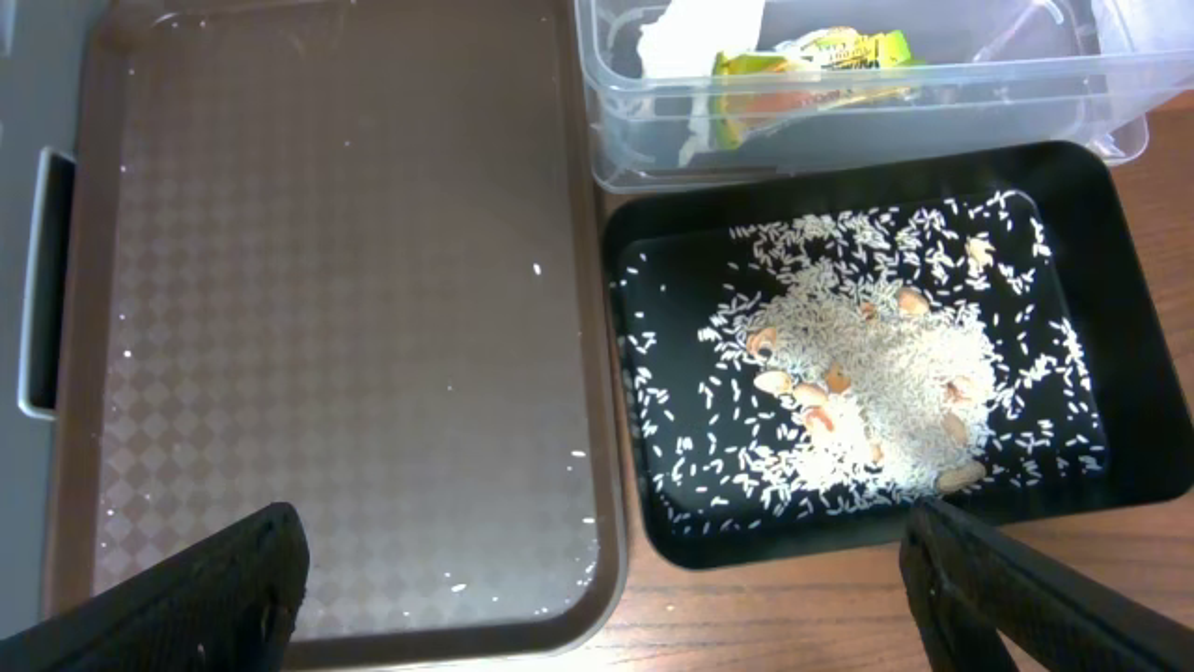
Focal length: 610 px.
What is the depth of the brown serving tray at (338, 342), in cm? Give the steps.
Physical size ≈ 29.9 cm
Opposite edges: (64, 334), (605, 334)
Size in the image = 605 - 64 = 541 px
Depth = focal length × physical size / size in the image = 610 × 29.9 / 541 = 33.7 cm
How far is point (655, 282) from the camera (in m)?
0.346
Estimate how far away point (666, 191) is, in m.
0.347
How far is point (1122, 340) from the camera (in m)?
0.317
